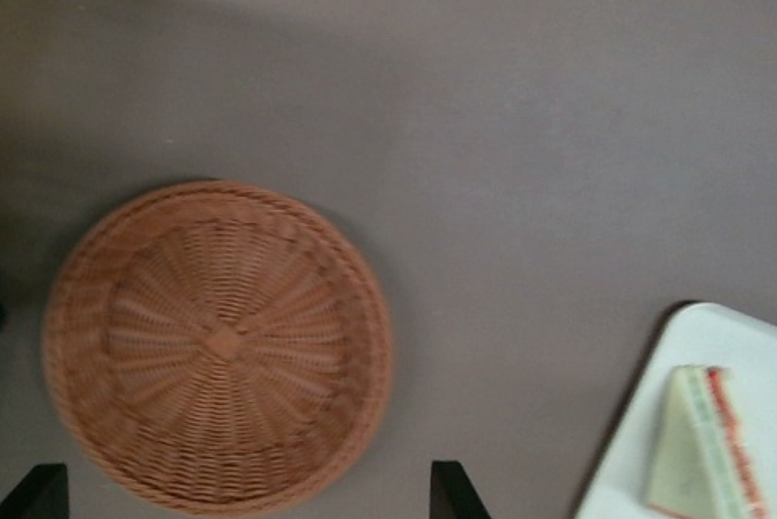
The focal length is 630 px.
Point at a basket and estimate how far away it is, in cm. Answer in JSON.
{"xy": [220, 353], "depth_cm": 56.2}
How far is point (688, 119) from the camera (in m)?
0.555
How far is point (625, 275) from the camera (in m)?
0.572
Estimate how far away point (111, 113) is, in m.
0.551
